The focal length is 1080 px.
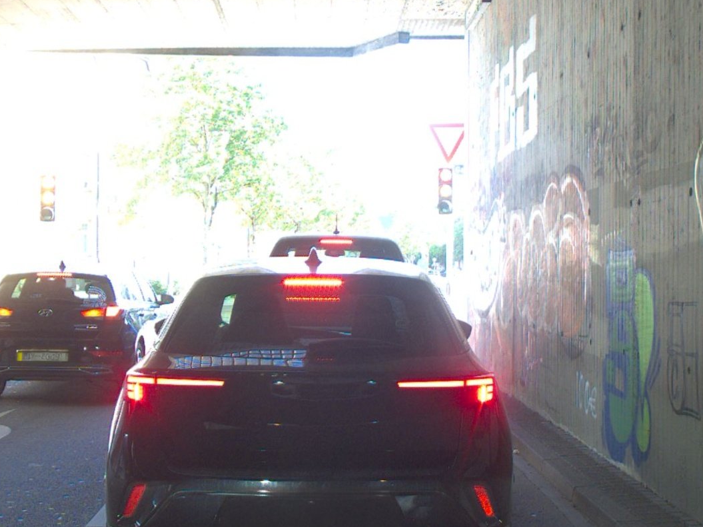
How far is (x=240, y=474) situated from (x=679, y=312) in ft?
11.2

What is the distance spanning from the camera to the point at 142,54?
57.4ft

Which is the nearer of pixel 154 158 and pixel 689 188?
pixel 689 188

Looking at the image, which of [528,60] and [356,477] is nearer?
[356,477]

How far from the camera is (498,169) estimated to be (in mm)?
13247

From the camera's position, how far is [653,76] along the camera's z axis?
6984mm

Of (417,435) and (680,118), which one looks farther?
(680,118)

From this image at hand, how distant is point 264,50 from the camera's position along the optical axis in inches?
692

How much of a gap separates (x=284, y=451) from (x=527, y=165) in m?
7.70

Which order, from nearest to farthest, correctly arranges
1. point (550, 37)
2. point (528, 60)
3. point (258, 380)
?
point (258, 380) → point (550, 37) → point (528, 60)

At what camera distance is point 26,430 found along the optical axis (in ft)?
31.9

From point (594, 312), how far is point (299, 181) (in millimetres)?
59562

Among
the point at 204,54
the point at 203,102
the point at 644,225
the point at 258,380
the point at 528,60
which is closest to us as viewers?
the point at 258,380

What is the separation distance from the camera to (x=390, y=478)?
4298 mm

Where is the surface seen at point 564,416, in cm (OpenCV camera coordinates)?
(193, 132, 972)

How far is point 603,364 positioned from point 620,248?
0.96 m

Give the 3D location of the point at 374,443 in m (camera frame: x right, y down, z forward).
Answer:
(0.09, 0.69, 4.36)

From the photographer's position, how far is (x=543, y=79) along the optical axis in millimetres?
10605

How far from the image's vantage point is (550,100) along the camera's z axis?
33.7ft

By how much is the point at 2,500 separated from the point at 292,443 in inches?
137

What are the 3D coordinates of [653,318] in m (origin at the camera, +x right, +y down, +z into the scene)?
(2.00, 0.35, 7.08)

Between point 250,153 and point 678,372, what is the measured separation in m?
50.8

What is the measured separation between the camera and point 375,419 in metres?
4.28
